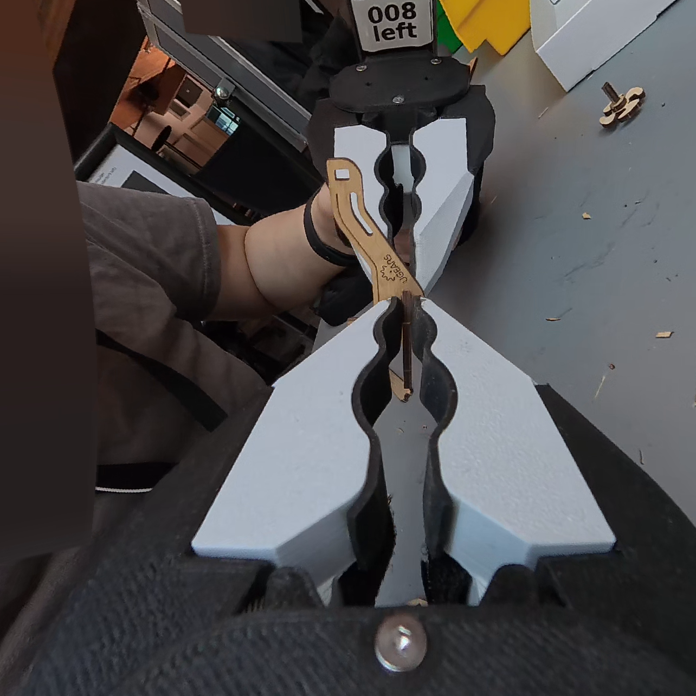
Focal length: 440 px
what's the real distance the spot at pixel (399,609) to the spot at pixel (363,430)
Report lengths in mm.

35 millimeters

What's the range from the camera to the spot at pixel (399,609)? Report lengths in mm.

54 millimeters

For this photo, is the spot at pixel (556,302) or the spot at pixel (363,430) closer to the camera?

the spot at pixel (363,430)

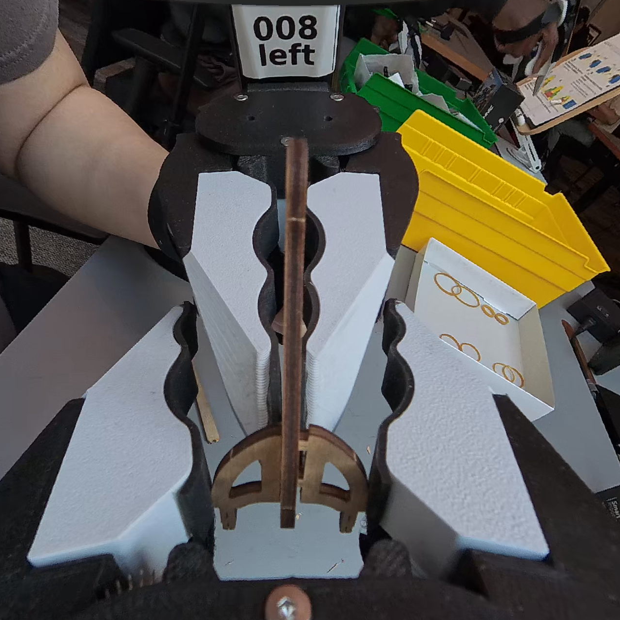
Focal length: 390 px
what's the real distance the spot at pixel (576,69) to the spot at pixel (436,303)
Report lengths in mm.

1042 millimeters

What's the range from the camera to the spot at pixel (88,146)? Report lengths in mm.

299 millimeters

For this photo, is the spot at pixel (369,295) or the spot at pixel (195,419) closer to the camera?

the spot at pixel (369,295)

